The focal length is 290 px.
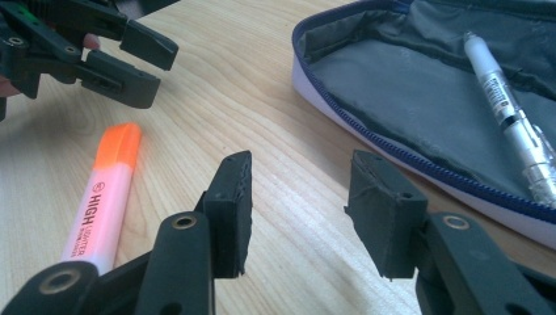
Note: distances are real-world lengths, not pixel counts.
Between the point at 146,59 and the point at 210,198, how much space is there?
202mm

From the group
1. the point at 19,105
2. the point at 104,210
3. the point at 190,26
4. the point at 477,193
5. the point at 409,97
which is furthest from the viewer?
the point at 190,26

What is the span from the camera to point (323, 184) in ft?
0.530

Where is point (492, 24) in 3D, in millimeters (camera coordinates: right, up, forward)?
(145, 90, 191)

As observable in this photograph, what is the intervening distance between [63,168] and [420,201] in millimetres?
230

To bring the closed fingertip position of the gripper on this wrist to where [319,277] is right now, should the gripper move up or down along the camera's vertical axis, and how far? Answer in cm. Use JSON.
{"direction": "down", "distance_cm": 4.8}

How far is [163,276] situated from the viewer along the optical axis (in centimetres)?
5.2

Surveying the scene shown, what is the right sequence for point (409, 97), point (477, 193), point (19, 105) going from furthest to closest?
1. point (19, 105)
2. point (409, 97)
3. point (477, 193)

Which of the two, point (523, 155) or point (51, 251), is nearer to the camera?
point (523, 155)

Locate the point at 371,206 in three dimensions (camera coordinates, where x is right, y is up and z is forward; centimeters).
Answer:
(2.7, -1.4, 8.1)

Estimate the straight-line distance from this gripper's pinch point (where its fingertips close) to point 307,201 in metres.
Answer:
0.048

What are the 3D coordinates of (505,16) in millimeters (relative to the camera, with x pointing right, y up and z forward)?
(150, 92, 186)

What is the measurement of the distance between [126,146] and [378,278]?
170 millimetres

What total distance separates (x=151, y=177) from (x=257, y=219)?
0.080m

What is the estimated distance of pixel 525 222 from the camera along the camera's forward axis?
0.366 ft

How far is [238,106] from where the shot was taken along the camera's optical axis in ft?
0.714

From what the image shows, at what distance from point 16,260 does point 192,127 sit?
0.126 metres

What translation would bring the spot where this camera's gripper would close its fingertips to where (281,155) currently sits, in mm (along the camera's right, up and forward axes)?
(-6, 8, 68)

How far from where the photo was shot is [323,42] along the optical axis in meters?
0.216

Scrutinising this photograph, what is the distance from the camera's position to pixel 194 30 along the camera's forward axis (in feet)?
1.038

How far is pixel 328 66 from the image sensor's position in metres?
0.211

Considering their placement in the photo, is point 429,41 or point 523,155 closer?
point 523,155

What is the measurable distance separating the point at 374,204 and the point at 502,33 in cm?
19.0

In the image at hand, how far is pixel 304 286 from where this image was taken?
128 mm

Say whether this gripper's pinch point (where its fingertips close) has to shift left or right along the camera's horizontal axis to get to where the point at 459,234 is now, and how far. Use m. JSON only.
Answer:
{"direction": "right", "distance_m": 0.031}

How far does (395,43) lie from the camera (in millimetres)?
223

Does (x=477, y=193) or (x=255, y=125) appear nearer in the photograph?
(x=477, y=193)
